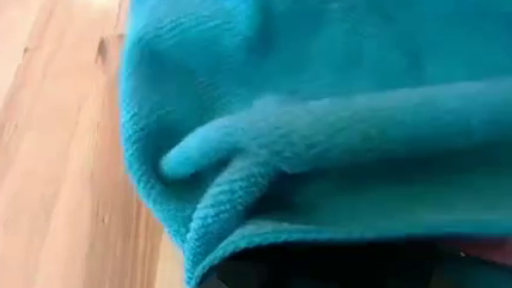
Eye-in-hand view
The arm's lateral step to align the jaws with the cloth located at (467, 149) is 3.5 centimetres to the right.
